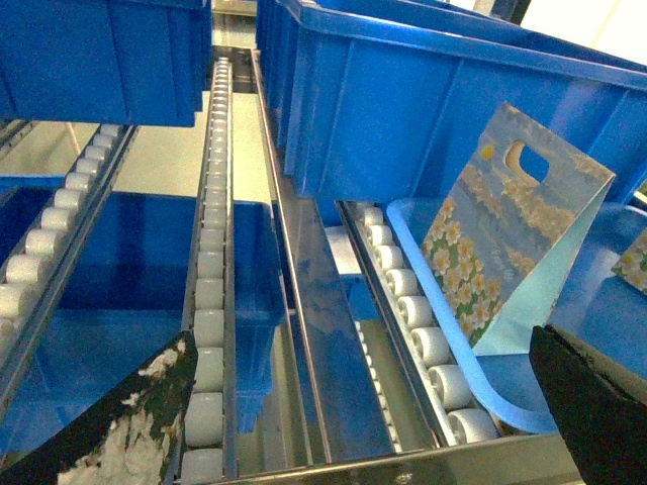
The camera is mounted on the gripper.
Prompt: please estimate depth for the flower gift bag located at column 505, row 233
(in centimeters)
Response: 27.7cm

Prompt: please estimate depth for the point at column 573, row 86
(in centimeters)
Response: 38.2cm

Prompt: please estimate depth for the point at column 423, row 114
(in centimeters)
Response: 36.7cm

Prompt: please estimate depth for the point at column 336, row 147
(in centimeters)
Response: 37.3cm

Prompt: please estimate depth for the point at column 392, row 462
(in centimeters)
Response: 21.0cm

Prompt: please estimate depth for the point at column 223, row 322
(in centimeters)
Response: 31.0cm

